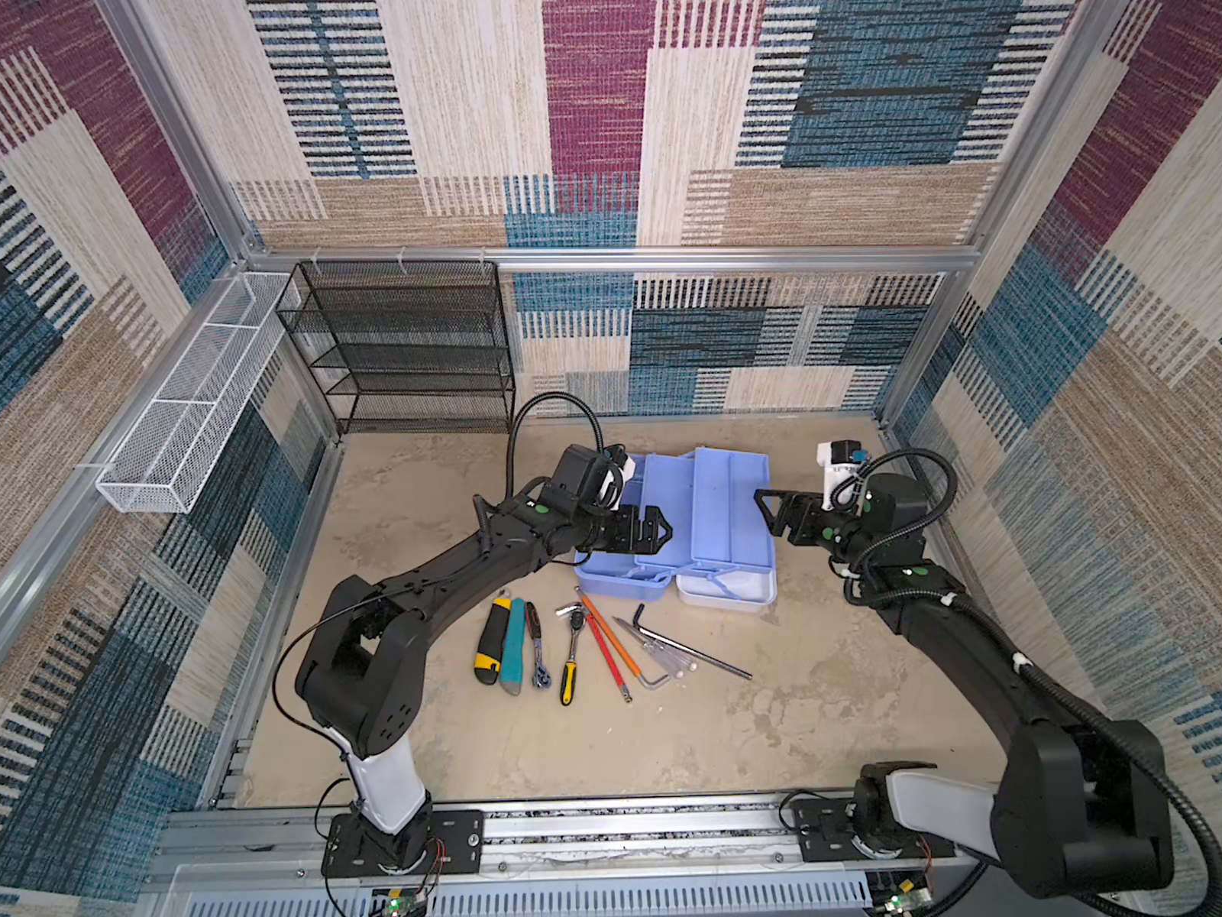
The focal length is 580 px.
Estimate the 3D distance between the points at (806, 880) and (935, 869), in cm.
16.3
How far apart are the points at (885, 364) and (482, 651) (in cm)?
96.0
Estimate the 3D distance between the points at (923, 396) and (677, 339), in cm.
50.6
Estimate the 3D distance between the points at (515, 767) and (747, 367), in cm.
84.6
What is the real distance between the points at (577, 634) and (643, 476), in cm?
29.0
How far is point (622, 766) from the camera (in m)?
0.815
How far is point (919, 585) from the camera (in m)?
0.608
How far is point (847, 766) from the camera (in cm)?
80.8
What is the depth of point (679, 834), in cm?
76.3
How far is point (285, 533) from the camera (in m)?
1.081
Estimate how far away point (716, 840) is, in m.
0.761
